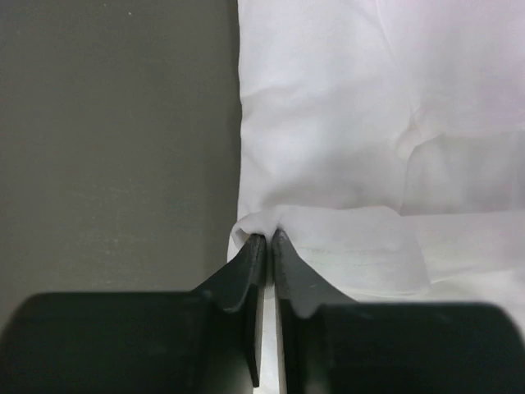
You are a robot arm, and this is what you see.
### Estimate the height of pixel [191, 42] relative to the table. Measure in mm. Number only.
0

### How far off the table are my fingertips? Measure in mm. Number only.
55

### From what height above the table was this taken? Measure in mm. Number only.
199

